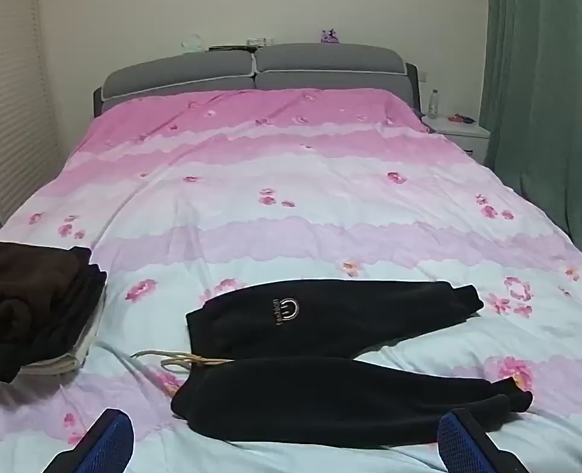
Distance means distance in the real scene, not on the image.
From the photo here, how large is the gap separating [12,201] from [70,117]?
2.599ft

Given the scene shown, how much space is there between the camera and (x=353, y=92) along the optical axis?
1.689 metres

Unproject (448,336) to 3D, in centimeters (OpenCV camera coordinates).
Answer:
(25.8, 15.4, 54.8)

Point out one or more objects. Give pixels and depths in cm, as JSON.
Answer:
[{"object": "white nightstand", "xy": [457, 133], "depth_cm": 210.5}, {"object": "bed", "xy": [289, 199], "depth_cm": 88.3}, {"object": "beige drawstring", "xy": [181, 362], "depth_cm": 51.4}]

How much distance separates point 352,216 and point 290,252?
196 mm

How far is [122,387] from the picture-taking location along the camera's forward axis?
49.0 cm

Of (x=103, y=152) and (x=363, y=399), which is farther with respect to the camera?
(x=103, y=152)

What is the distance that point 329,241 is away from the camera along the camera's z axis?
0.769 meters

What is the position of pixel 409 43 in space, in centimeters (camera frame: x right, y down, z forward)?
(73.9, -125.6, 204.1)

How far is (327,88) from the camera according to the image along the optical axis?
1888 millimetres

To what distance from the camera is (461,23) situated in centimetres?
192.6

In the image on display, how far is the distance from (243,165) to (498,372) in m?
0.862

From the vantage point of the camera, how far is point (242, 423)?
0.410 metres

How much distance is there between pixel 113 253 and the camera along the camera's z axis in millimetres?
761

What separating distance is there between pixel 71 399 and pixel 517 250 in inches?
37.56

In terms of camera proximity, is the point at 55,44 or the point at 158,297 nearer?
the point at 158,297

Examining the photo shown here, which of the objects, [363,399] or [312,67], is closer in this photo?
[363,399]

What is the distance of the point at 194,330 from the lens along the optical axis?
1.798ft
